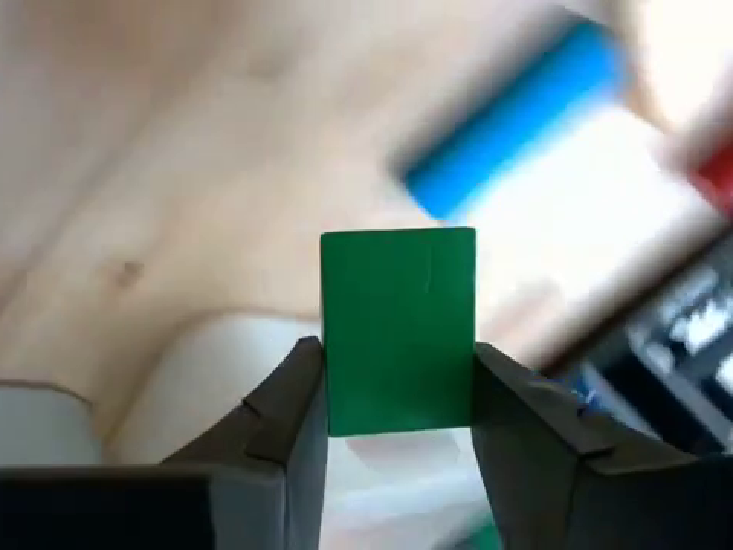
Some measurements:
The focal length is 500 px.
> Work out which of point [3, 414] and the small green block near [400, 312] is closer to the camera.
The small green block near [400, 312]
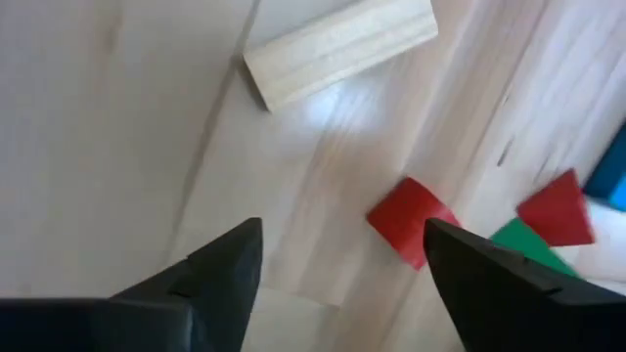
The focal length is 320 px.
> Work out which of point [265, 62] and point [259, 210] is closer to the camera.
Point [265, 62]
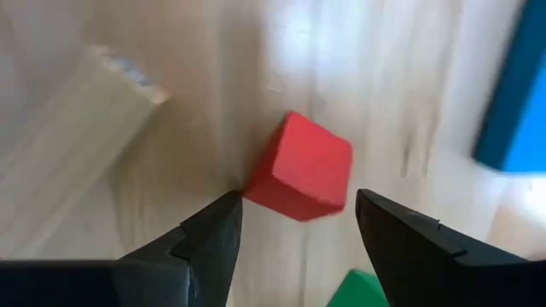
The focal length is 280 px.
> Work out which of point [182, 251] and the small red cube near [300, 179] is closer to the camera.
Point [182, 251]
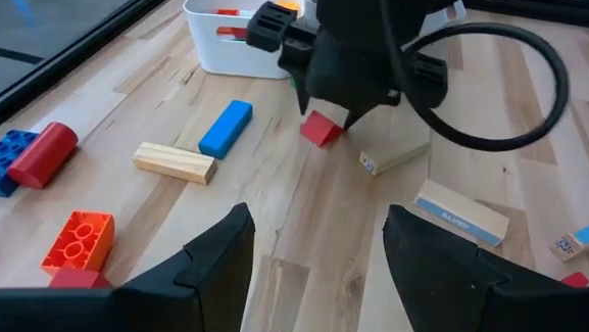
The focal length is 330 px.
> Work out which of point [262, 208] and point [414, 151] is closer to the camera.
Point [262, 208]
